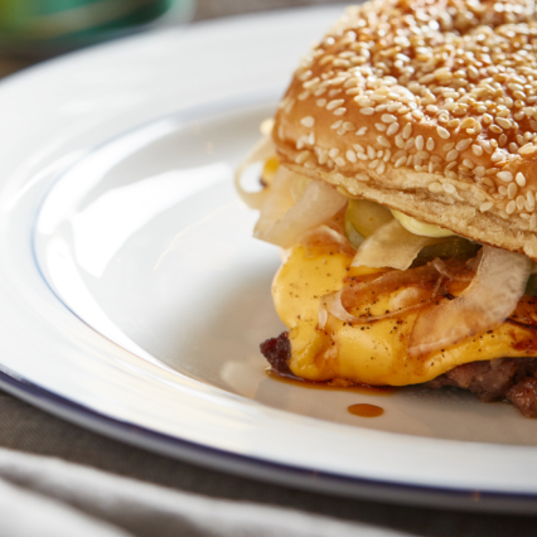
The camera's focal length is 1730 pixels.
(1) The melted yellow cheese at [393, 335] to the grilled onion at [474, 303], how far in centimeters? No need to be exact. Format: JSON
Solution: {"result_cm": 2}
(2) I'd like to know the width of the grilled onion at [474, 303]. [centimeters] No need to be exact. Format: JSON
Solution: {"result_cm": 1}
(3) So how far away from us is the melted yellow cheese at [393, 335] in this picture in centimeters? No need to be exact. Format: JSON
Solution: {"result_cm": 36}
